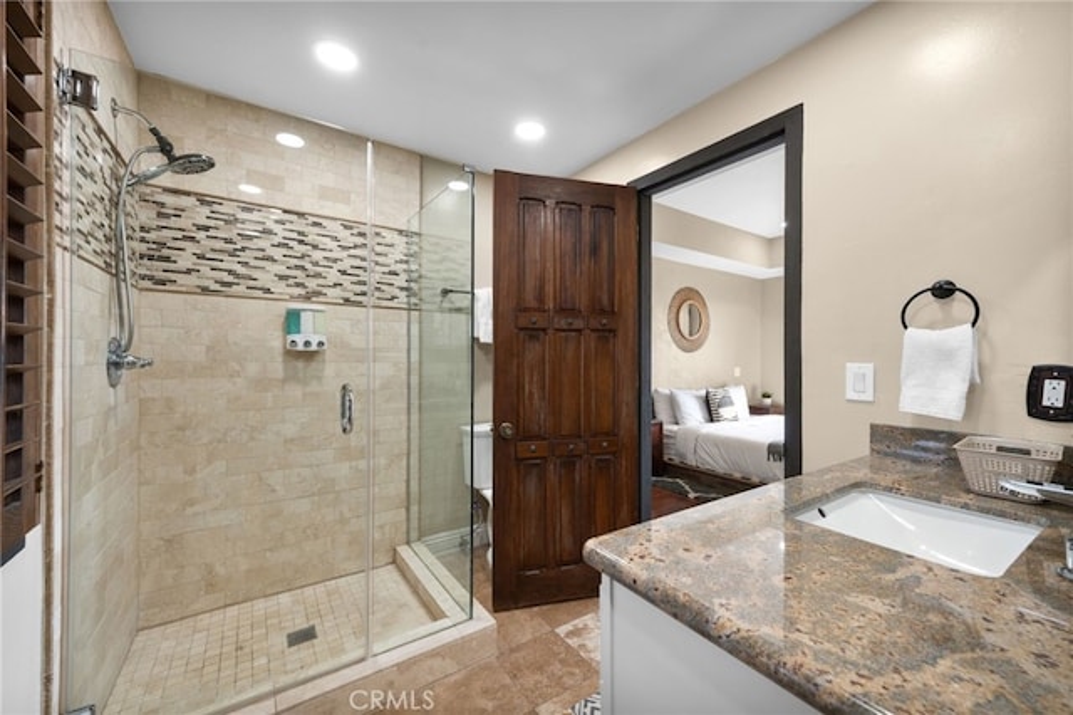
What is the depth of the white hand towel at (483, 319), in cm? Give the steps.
Opposite edges: (483, 287), (483, 343)
Real size ≈ 35.7 cm
Apparent size = 343 - 287 = 56 px
Focal length ≈ 420 px
Distance = focal length * real size / apparent size = 420 * 35.7 / 56 = 267.8 cm
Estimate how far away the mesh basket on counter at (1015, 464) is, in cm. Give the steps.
Opposite edges: (953, 446), (1062, 459)
Real size ≈ 26.8 cm
Apparent size = sqrt((1062 - 953)^2 + (459 - 446)^2) = 110 px
Distance = focal length * real size / apparent size = 420 * 26.8 / 110 = 102.3 cm
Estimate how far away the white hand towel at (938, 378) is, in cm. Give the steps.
Opposite edges: (951, 326), (951, 421)
Real size ≈ 27.9 cm
Apparent size = 421 - 326 = 95 px
Distance = focal length * real size / apparent size = 420 * 27.9 / 95 = 123.3 cm
